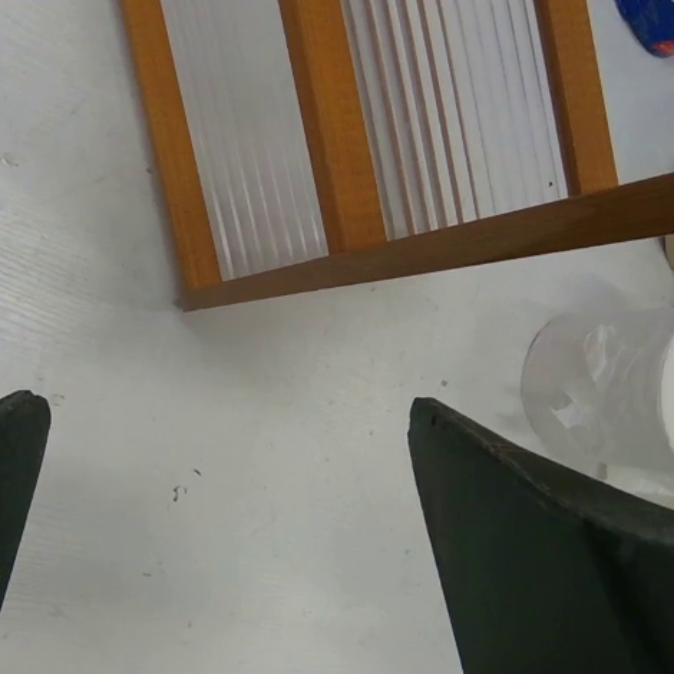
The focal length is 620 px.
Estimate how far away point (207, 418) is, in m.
0.347
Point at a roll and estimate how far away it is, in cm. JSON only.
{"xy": [640, 390], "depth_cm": 37.9}
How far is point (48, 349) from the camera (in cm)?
31.0
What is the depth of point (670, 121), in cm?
55.5
